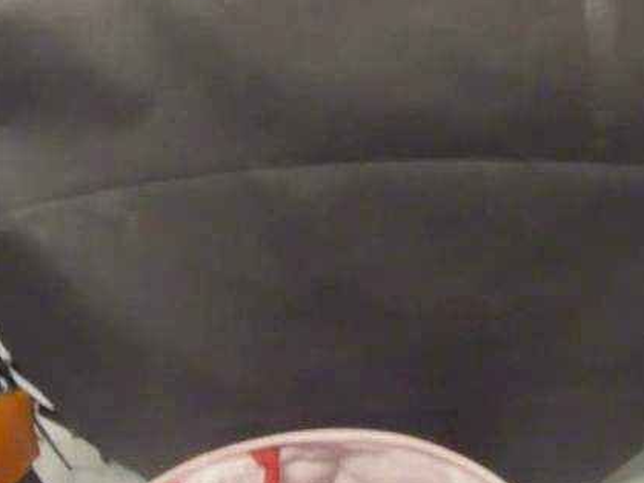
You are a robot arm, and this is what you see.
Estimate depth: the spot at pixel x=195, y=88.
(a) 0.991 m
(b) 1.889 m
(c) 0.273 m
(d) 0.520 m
d

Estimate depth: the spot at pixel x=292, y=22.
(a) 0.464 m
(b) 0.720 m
a

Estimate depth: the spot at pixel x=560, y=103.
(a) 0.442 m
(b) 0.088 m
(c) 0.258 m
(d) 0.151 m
a

